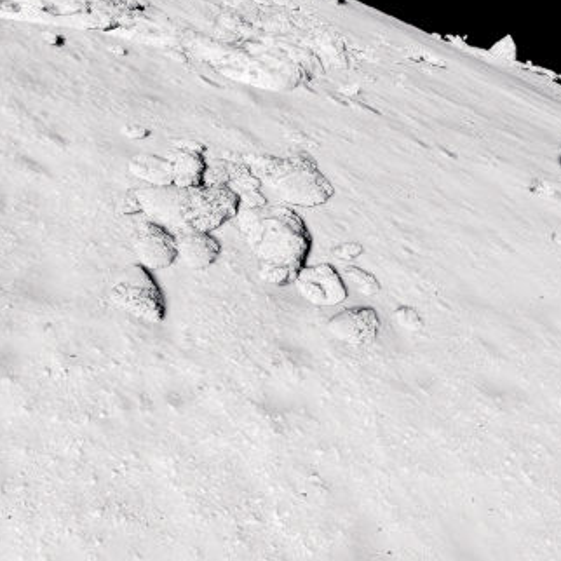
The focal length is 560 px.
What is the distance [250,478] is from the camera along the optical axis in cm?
755

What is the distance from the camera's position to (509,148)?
19.9m

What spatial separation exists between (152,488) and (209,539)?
2.87 feet

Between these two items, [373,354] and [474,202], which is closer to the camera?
[373,354]

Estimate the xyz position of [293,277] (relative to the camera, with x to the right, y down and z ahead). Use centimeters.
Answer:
(25, -11, 1000)

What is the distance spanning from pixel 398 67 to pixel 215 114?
1354 cm

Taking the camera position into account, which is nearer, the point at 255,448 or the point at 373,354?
the point at 255,448

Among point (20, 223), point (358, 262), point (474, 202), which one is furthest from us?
point (474, 202)

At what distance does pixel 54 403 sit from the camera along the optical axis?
734 centimetres

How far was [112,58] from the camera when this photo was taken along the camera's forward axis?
47.7 feet

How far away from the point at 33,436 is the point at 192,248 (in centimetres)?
399

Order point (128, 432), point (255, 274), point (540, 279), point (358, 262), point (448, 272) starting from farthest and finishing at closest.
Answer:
point (540, 279)
point (448, 272)
point (358, 262)
point (255, 274)
point (128, 432)

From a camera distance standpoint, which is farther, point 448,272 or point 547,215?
point 547,215

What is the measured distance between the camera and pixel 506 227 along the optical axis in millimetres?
14837

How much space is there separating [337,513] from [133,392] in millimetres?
3067

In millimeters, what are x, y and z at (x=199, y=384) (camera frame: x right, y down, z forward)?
(-1132, 1397, 8230)

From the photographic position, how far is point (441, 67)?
27143 millimetres

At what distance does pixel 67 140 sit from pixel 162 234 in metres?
3.27

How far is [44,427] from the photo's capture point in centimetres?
709

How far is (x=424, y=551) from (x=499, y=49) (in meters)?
66.1

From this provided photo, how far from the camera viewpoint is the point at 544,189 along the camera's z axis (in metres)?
17.1

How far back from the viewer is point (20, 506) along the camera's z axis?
6.46m

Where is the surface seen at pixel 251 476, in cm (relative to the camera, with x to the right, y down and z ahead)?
(-35, 242, 757)
